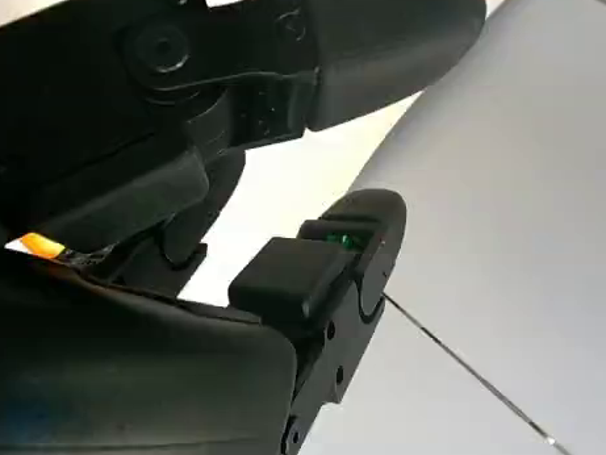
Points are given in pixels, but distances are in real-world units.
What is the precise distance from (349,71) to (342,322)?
5.8 cm

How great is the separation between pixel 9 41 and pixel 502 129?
0.585 metres

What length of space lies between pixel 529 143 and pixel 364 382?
32.0cm

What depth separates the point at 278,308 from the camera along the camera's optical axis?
10.7cm

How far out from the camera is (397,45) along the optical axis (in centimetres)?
8.1

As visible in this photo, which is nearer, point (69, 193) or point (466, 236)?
point (69, 193)

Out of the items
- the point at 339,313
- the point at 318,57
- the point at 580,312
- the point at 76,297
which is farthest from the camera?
the point at 580,312

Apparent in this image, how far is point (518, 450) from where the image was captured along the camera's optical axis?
0.504m

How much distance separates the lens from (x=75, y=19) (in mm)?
66

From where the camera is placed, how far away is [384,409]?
1.836ft

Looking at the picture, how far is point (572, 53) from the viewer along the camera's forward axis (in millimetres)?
569

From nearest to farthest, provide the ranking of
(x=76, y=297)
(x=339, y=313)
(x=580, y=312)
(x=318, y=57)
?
(x=76, y=297) → (x=318, y=57) → (x=339, y=313) → (x=580, y=312)

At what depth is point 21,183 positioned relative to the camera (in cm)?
6.3

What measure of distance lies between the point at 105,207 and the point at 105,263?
4.7 cm

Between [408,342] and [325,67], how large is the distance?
0.526 meters

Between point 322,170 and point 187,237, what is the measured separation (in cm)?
39.5

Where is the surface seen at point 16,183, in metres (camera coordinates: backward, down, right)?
(-0.063, -0.005, -0.035)

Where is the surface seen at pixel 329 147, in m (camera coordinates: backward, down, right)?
(-0.486, -0.075, 0.025)

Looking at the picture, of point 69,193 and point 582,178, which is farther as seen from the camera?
point 582,178

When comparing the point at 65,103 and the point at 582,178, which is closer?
the point at 65,103

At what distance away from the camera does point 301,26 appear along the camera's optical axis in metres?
0.074

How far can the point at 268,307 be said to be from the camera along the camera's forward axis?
0.108m

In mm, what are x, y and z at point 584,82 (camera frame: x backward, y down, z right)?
(-558, -159, 308)
